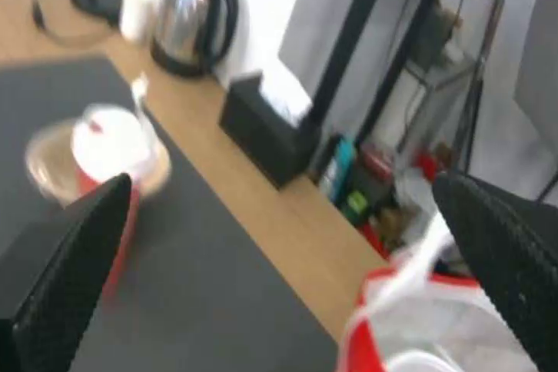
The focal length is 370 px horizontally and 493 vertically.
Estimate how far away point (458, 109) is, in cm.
303.2
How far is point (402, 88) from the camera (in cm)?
172.7
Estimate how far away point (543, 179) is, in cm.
272.4
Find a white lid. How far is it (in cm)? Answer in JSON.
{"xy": [110, 143], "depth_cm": 41.9}
